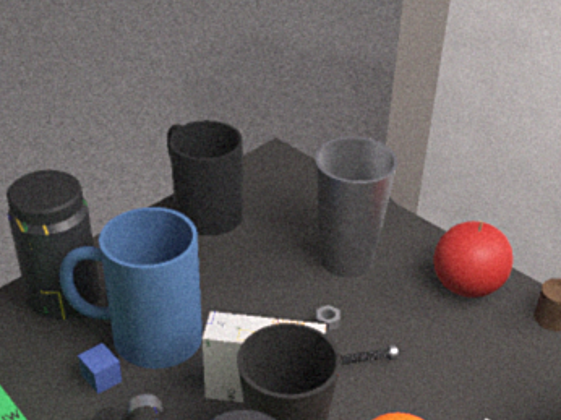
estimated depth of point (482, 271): 75 cm
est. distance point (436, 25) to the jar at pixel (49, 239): 149 cm
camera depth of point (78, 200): 70 cm
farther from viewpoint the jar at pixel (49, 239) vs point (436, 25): point (436, 25)
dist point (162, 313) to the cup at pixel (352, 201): 18 cm
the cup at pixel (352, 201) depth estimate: 75 cm
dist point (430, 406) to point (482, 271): 13 cm
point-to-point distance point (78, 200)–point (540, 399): 39 cm
